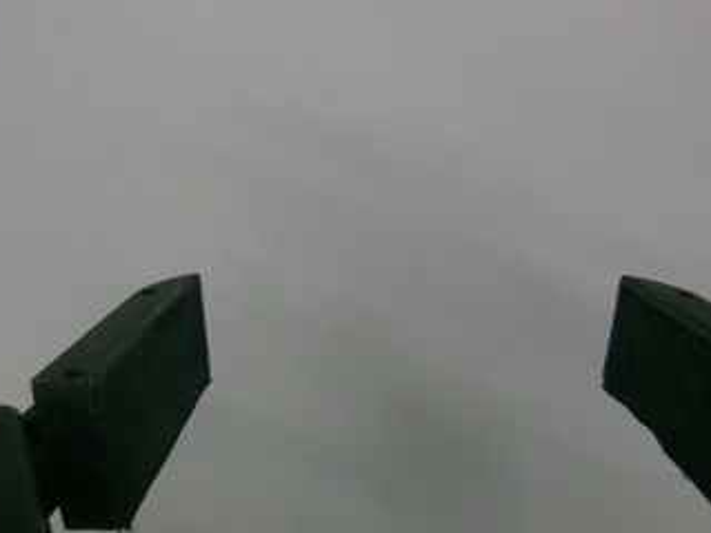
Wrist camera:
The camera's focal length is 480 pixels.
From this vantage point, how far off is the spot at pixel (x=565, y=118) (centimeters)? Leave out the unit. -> 20.3
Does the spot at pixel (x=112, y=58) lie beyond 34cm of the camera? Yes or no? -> no
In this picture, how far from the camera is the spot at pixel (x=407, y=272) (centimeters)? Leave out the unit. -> 15.6
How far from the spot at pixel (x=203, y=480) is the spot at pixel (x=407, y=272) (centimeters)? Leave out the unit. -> 8.3
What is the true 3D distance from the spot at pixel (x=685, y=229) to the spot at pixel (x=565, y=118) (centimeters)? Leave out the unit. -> 6.5
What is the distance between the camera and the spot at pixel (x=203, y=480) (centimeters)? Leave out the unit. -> 11.9
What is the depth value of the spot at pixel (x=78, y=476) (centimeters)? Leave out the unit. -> 6.2
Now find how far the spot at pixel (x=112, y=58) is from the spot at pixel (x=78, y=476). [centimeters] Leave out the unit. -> 16.9
